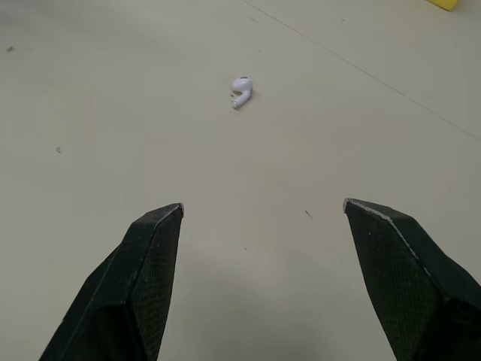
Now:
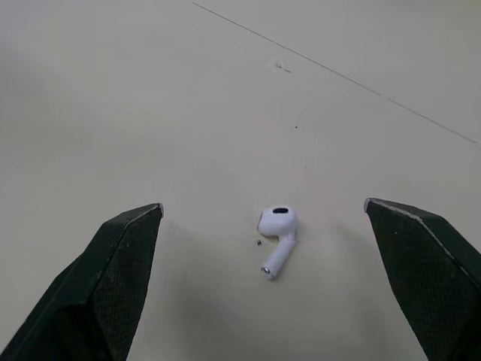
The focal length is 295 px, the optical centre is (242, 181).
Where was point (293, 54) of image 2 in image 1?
[272, 14]
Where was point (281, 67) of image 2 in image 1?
[262, 21]
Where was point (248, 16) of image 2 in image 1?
out of view
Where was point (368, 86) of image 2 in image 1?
[318, 39]
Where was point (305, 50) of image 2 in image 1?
[280, 13]
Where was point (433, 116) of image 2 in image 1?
[356, 60]
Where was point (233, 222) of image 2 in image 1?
[224, 89]
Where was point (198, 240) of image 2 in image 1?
[204, 93]
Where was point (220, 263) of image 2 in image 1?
[215, 104]
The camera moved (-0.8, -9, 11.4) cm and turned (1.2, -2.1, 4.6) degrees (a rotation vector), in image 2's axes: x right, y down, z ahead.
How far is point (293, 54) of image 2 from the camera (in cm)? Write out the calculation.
In image 1: (272, 14)
Lens distortion: small
Corrected for the turn = (272, 14) rotated by (-1.2, 2.1, -4.6) degrees = (269, 19)
Disparity in y = 19 - 54 = -35 px
Pixels from centre = 19 - 181 = -162 px
Depth = (focal length * move down - pixels from centre * move ahead) / disparity = (295 * (-9) - (-162) * 11.4) / (-35) = (-2655 - (-1846.8)) / (-35) = -808.2 / (-35) = 23.1 cm
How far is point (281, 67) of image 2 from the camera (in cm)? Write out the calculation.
In image 1: (262, 21)
Lens distortion: small
Corrected for the turn = (262, 21) rotated by (-1.2, 2.1, -4.6) degrees = (260, 27)
Disparity in y = 27 - 67 = -40 px
Pixels from centre = 27 - 181 = -154 px
Depth = (focal length * move down - pixels from centre * move ahead) / disparity = (295 * (-9) - (-154) * 11.4) / (-40) = (-2655 - (-1755.6)) / (-40) = -899.4 / (-40) = 22.5 cm
